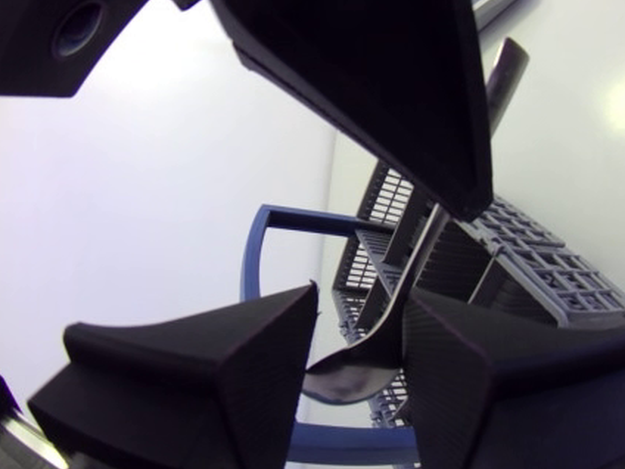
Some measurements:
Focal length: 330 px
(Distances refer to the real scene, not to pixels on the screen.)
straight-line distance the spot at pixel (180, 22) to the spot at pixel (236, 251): 710 millimetres
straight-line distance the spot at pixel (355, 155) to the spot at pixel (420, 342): 643 millimetres
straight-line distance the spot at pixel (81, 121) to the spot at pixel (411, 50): 930 millimetres
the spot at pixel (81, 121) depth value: 690 millimetres
